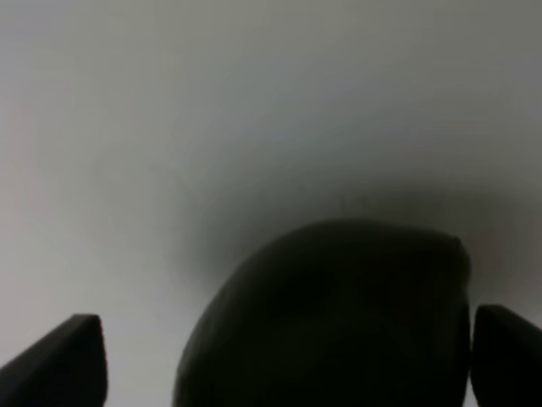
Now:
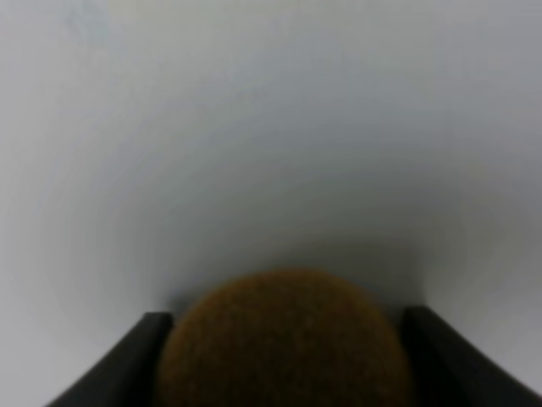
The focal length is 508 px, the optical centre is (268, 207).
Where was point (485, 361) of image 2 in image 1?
on the gripper
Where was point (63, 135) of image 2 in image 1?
out of view
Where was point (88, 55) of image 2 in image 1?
out of view
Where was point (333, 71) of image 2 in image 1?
out of view
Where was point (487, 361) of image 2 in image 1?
on the gripper
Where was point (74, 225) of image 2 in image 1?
out of view
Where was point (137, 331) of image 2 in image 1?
on the gripper
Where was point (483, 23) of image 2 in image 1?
out of view
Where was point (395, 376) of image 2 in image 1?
on the gripper
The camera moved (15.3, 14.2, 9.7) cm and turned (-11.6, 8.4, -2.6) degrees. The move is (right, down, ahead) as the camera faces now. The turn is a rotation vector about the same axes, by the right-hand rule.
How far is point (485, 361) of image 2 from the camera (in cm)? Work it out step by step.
In image 1: it moves with the camera, so can't triangulate
Depth by eye ≈ 9.1 cm
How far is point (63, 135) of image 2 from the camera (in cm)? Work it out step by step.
In image 1: out of view, so can't triangulate
Depth by eye ≈ 12.1 cm
